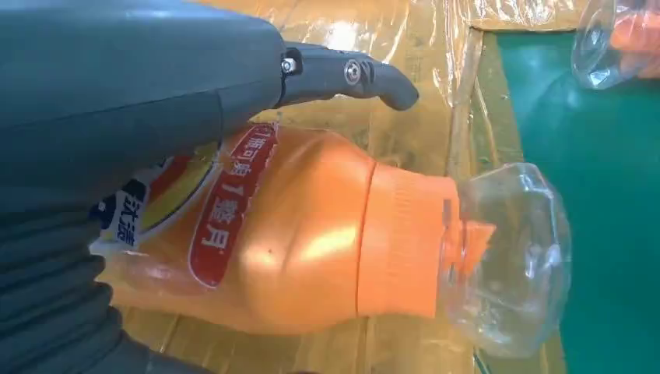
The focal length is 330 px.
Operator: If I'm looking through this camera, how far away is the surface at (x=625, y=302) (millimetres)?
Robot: Estimated at 120 mm.
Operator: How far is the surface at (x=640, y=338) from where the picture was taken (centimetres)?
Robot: It's roughly 11.2 cm from the lens.
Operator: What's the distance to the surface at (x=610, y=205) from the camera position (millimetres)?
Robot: The depth is 143 mm.
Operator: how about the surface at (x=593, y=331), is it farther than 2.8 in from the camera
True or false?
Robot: True
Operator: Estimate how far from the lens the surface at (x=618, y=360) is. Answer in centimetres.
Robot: About 11.0 cm.
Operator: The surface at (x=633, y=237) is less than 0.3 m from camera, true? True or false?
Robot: True
